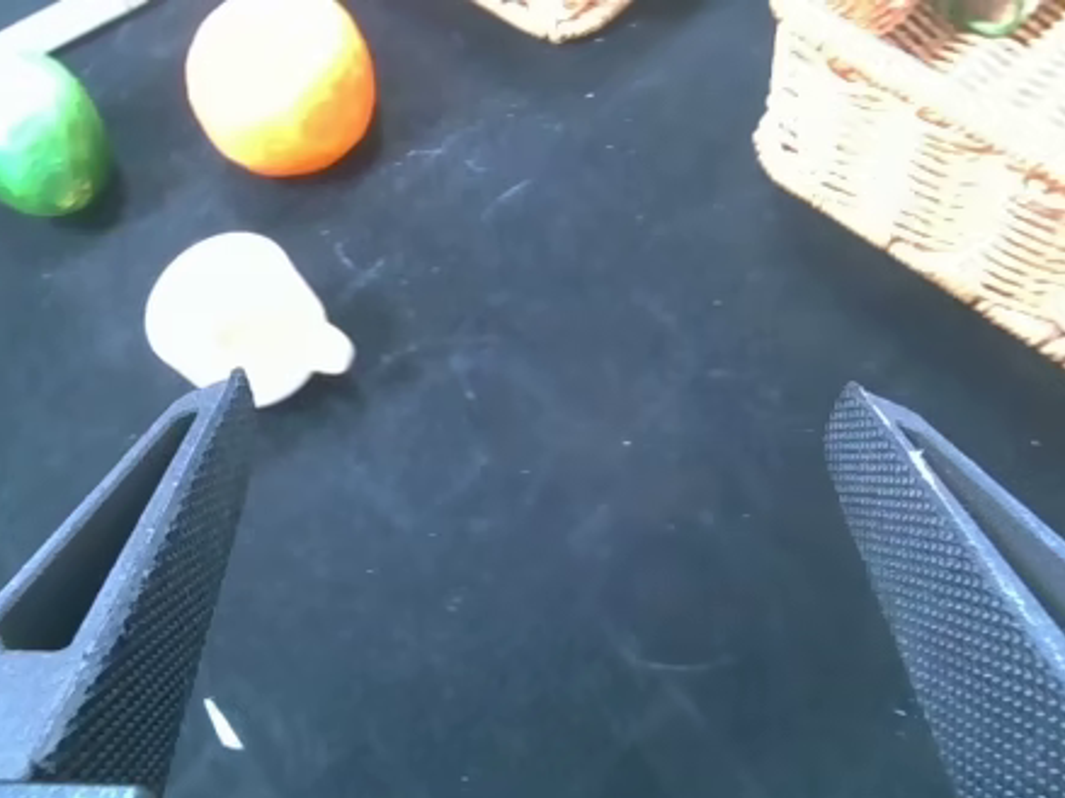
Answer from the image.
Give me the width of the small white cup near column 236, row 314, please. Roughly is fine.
~5 centimetres
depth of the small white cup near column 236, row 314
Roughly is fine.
~27 centimetres
